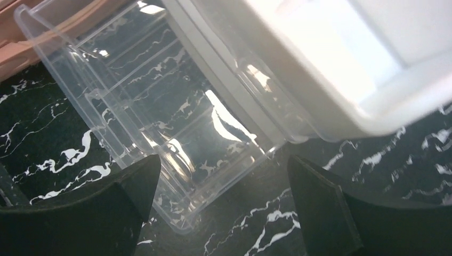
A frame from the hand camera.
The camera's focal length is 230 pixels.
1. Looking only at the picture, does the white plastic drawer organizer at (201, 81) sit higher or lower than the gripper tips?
In the picture, the white plastic drawer organizer at (201, 81) appears higher than the gripper tips.
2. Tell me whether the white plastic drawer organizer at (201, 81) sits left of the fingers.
yes
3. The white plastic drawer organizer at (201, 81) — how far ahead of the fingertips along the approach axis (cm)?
17.8 centimeters ahead.
